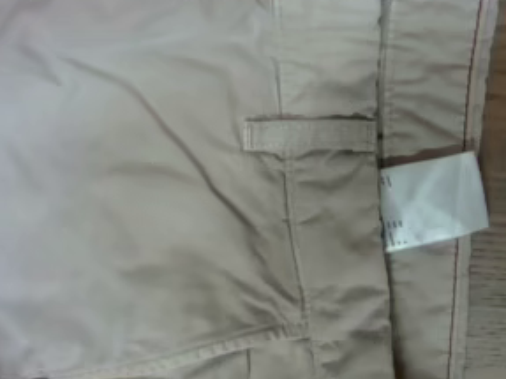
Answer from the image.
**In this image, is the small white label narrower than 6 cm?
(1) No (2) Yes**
2

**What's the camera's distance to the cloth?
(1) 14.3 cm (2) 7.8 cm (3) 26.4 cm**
3

